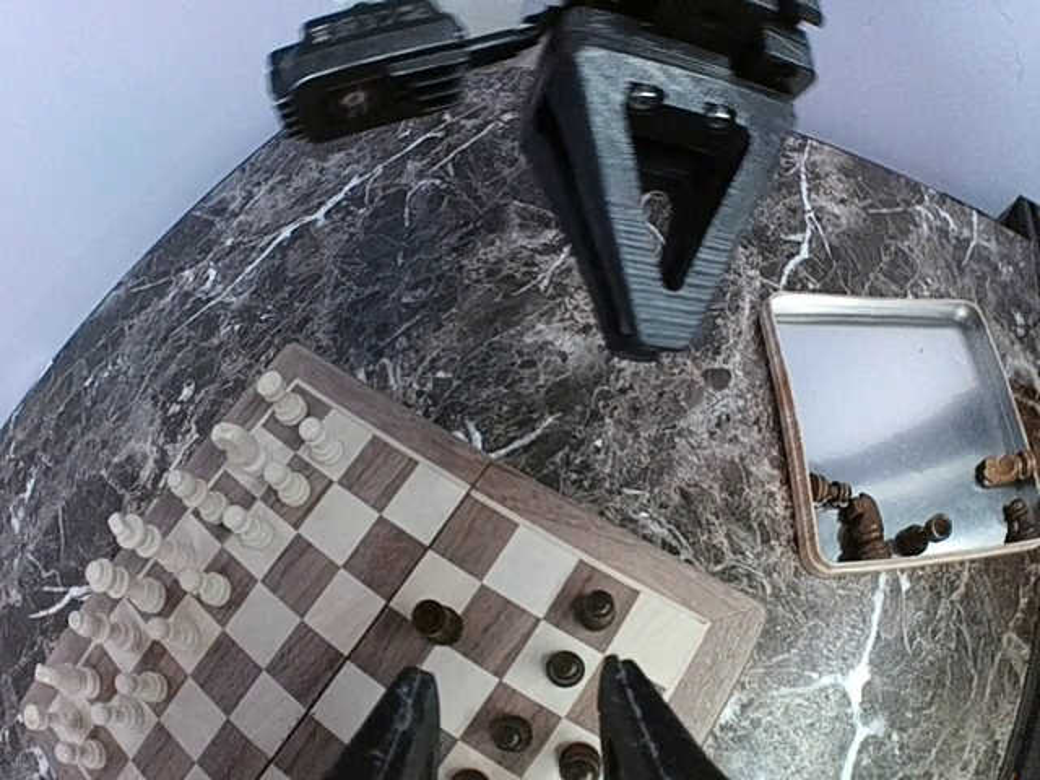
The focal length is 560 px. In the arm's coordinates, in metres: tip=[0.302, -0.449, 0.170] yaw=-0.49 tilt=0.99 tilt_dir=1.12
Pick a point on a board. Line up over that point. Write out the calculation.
Board: pixel (413, 519)
Going straight down, the gripper lands at: (537, 702)
Error right in the picture ≈ -0.054 m
Error up in the picture ≈ 0.081 m
Picture right, in the arm's axes = (cos(yaw), sin(yaw)) = (cos(-0.49), sin(-0.49)) = (0.882, -0.471)
Picture up, in the arm's axes = (-sin(yaw), cos(yaw)) = (0.471, 0.882)
Move = error right × picture right + error up × picture up = -0.054 × (0.882, -0.471) + 0.081 × (0.471, 0.882) = (-0.009, 0.097) m
Goal = tip + move = (0.302, -0.449) + (-0.009, 0.097) = (0.293, -0.352) m
Distance to move = √((-0.009)² + 0.097²) = 0.097 m
Already lined up (within 0.02 m)? 0.097 ≥ 0.02, so no
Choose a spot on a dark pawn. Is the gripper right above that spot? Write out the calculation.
Dark pawn: pixel (434, 621)
Going straight down, the gripper lands at: (537, 702)
Error right in the picture ≈ -0.039 m
Error up in the picture ≈ 0.033 m
Picture right, in the arm's axes = (cos(yaw), sin(yaw)) = (cos(-0.49), sin(-0.49)) = (0.882, -0.471)
Picture up, in the arm's axes = (-sin(yaw), cos(yaw)) = (0.471, 0.882)
Move = error right × picture right + error up × picture up = -0.039 × (0.882, -0.471) + 0.033 × (0.471, 0.882) = (-0.019, 0.047) m
Goal = tip + move = (0.302, -0.449) + (-0.019, 0.047) = (0.283, -0.402) m
Distance to move = √((-0.019)² + 0.047²) = 0.051 m
Lined up (within 0.02 m)? 0.051 ≥ 0.02, so no
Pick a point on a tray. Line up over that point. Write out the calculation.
Tray: pixel (894, 394)
Going straight down, the gripper lands at: (537, 702)
Error right in the picture ≈ 0.219 m
Error up in the picture ≈ 0.143 m
Picture right, in the arm's axes = (cos(yaw), sin(yaw)) = (cos(-0.49), sin(-0.49)) = (0.882, -0.471)
Picture up, in the arm's axes = (-sin(yaw), cos(yaw)) = (0.471, 0.882)
Move = error right × picture right + error up × picture up = 0.219 × (0.882, -0.471) + 0.143 × (0.471, 0.882) = (0.261, 0.023) m
Goal = tip + move = (0.302, -0.449) + (0.261, 0.023) = (0.563, -0.426) m
Distance to move = √(0.261² + 0.023²) = 0.262 m
Already lined up (within 0.02 m)? 0.262 ≥ 0.02, so no
